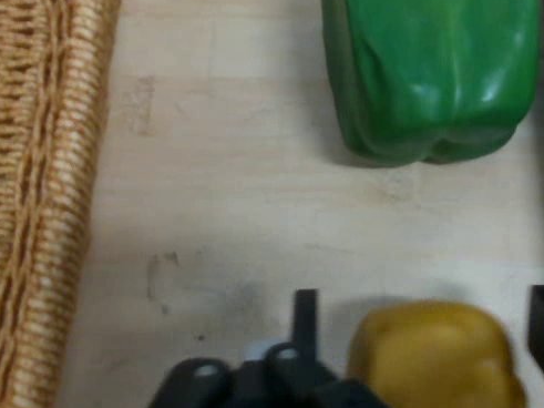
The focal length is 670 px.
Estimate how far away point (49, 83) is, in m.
0.241
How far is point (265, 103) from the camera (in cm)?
25.8
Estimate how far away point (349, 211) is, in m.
0.248
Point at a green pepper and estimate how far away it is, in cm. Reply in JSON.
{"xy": [437, 67], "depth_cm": 20.4}
